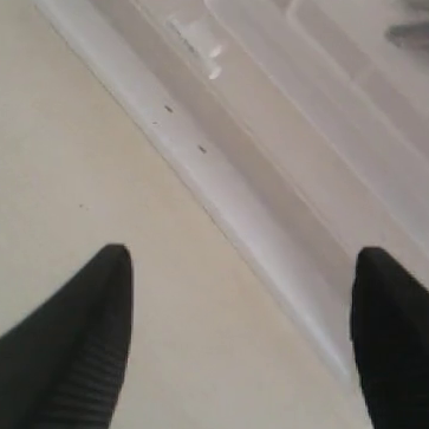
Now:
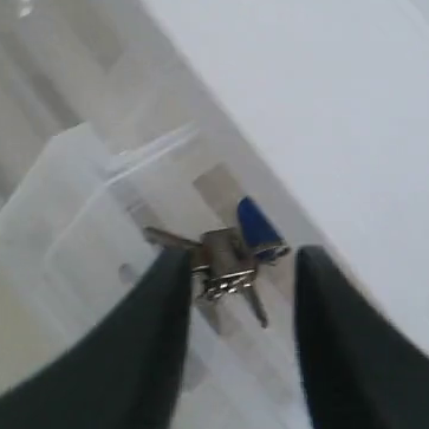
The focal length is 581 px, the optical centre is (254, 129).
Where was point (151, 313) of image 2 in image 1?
on the gripper
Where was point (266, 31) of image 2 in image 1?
out of view
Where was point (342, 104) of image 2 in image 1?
out of view
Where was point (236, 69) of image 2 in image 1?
out of view
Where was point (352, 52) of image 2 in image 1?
out of view
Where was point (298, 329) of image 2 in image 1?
on the gripper
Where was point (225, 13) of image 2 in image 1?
out of view
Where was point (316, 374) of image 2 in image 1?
on the gripper
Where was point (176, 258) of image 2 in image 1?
on the gripper
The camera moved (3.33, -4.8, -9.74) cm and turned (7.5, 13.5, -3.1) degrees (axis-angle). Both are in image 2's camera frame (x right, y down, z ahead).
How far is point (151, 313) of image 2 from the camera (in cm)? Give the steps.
Match in image 1: it moves with the camera, so can't triangulate
Estimated depth ≈ 8.8 cm
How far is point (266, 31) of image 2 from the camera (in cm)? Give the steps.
Match in image 1: out of view, so can't triangulate
Estimated depth ≈ 28.3 cm
